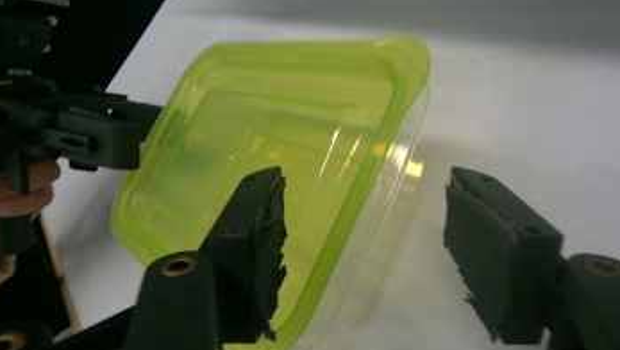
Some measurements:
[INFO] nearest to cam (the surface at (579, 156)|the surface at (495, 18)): surface at (579, 156)
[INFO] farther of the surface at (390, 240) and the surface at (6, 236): surface at (6, 236)
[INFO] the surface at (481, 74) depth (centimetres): 15.6
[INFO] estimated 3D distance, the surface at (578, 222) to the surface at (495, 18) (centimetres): 9.5
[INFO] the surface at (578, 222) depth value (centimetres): 11.5
